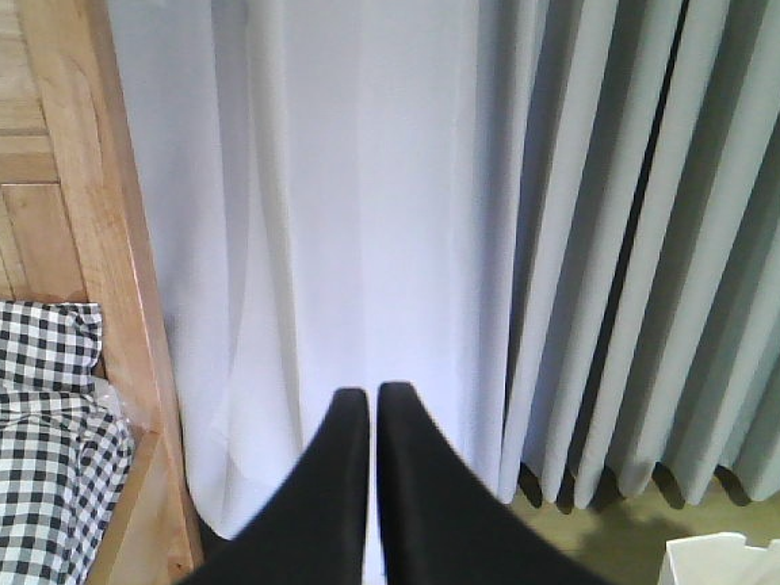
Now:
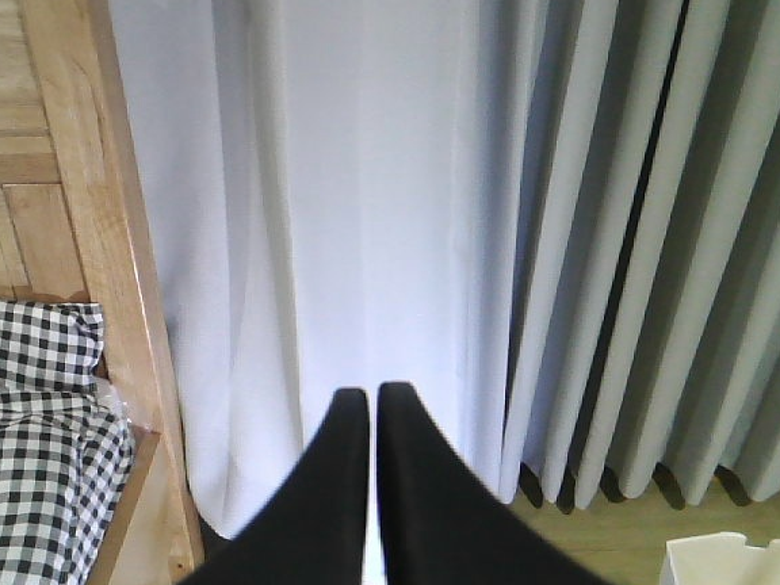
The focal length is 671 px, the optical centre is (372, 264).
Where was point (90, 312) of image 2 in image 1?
[88, 312]
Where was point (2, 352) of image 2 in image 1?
[0, 352]
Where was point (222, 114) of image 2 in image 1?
[221, 113]
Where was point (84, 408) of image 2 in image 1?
[83, 408]
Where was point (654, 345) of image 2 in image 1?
[654, 345]
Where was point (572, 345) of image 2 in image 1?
[571, 345]
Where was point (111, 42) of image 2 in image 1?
[109, 41]
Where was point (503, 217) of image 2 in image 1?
[502, 216]
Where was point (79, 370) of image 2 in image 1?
[77, 370]
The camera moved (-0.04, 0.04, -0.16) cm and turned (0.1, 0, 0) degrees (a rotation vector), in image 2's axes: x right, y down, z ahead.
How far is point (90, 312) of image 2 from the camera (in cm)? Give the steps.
In image 1: (88, 312)
Lens distortion: small
Without the rotation = (88, 312) rotated by (-0.1, 0, 0) degrees = (88, 313)
Disparity in x = 88 - 90 = -2 px, too small to triangulate
Estimated depth ≈ 78.1 cm
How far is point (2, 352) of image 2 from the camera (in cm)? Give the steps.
In image 1: (0, 352)
Lens distortion: small
Without the rotation = (0, 352) rotated by (-0.1, 0, 0) degrees = (0, 353)
Disparity in x = 0 - 2 = -2 px, too small to triangulate
Estimated depth ≈ 74.7 cm
